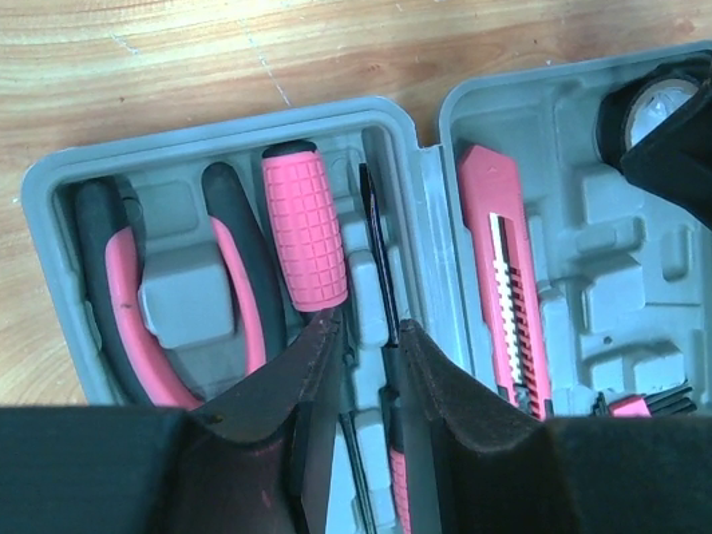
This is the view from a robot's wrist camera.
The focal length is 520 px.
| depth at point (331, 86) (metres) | 0.19 |
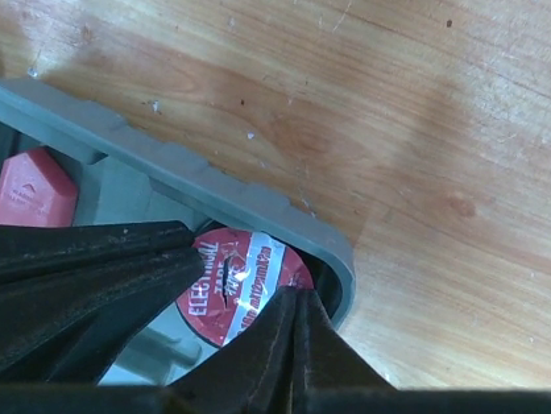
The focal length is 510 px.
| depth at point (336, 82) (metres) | 0.14 |
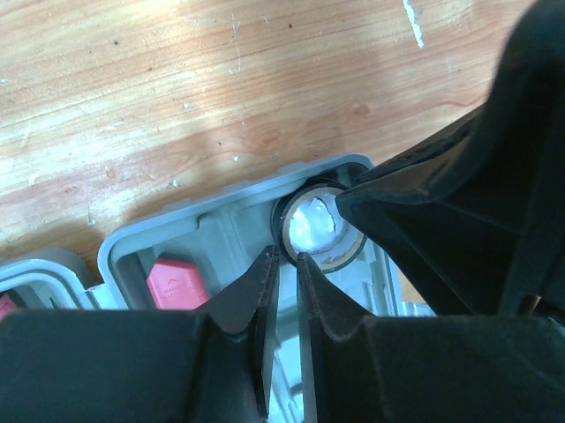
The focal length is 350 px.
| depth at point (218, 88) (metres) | 0.15 |
